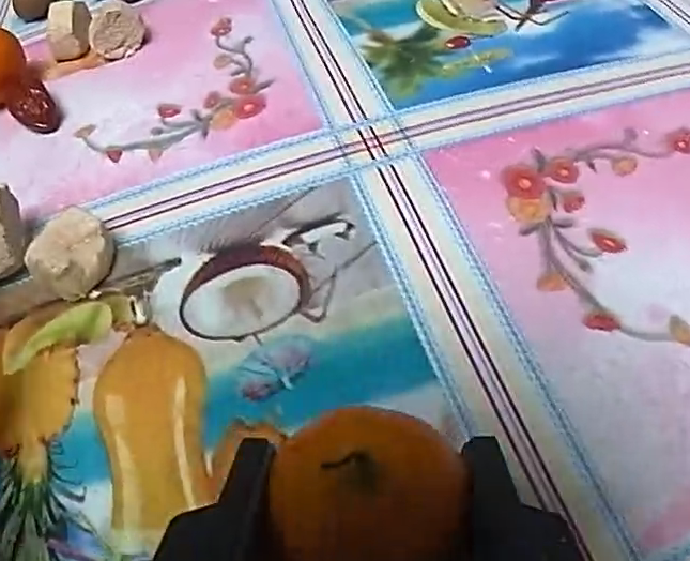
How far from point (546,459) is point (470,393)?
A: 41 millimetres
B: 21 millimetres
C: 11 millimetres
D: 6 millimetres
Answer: B
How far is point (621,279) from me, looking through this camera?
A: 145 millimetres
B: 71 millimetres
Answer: A
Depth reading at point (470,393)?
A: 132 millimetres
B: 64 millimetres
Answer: A
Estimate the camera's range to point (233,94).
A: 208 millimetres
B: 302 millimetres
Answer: A
